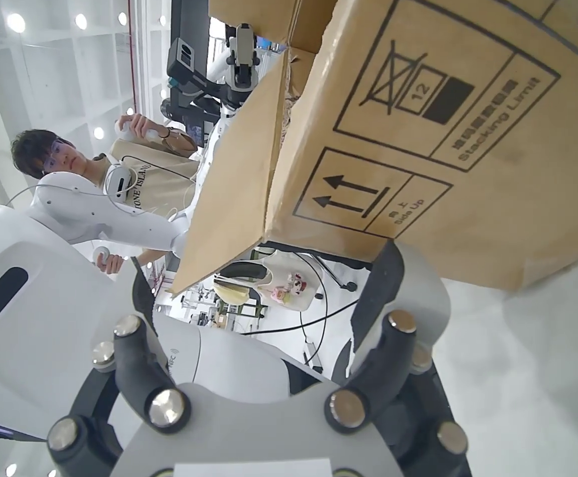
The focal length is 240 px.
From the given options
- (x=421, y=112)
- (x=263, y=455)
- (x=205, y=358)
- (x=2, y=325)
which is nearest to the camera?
(x=263, y=455)

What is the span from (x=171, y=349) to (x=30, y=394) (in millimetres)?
161

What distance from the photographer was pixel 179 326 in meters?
0.39

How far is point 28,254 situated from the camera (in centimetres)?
26.4

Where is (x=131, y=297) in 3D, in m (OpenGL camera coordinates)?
(-0.059, -0.023, -0.085)

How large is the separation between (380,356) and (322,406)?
20 mm

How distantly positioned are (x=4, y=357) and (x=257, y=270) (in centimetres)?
102.5

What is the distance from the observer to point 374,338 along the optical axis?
2.95 inches

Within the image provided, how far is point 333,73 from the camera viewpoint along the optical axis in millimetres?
70

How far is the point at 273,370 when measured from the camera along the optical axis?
418mm

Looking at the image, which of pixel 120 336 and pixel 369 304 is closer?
pixel 120 336

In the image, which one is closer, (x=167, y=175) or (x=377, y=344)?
(x=377, y=344)

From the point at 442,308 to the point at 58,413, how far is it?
1.277ft

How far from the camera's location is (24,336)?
0.23m

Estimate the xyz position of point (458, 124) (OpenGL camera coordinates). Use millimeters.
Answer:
(56, 37, -81)

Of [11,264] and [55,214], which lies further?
[55,214]

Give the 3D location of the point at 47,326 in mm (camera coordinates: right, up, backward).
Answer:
(-288, -107, -256)

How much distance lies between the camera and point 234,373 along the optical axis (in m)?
0.38

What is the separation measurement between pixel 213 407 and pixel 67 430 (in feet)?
0.13

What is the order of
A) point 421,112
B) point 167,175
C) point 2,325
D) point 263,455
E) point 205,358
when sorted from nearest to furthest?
point 263,455 → point 421,112 → point 2,325 → point 205,358 → point 167,175

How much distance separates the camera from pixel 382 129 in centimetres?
8.2

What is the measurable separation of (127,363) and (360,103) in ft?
0.34

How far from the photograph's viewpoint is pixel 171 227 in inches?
22.99
